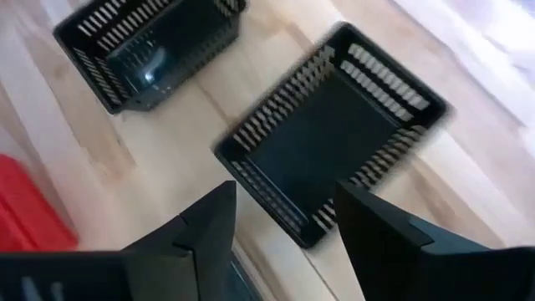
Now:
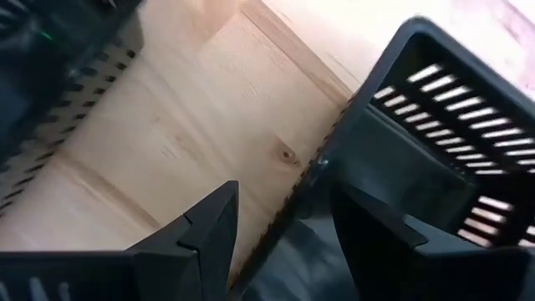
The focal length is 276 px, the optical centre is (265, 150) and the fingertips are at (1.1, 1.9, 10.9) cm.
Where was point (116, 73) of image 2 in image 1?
[228, 43]
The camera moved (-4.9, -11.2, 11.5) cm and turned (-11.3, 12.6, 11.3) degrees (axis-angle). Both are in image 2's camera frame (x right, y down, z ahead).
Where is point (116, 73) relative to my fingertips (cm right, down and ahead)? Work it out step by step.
Same point in image 1: (228, 43)
Lens distortion: small
Without the rotation = (228, 43) rotated by (11.3, -12.6, -11.3) degrees = (125, -18)
Shift in y = -18 - 73 = -91 px
Pixels from centre = -18 - 150 = -168 px
Depth = (focal length · move down - pixels from centre · move ahead) / shift = (276 · (-11.2) - (-168) · 11.5) / (-91) = (-3091.2 - (-1932)) / (-91) = -1159.2 / (-91) = 12.7 cm
Right of the camera = (x - centre x) · depth / focal length = (116 - 265) · 12.7 / 276 = -6.9 cm
Down from the camera = (y - centre y) · depth / focal length = (73 - 150) · 12.7 / 276 = -3.5 cm
From the fingertips = (right, down, depth) - fingertips = (-6.9, -3.5, 12.7) - (1.1, 1.9, 10.9) = (-8.0, -5.4, 1.8) cm
Would closing now pinch that exact spot? no
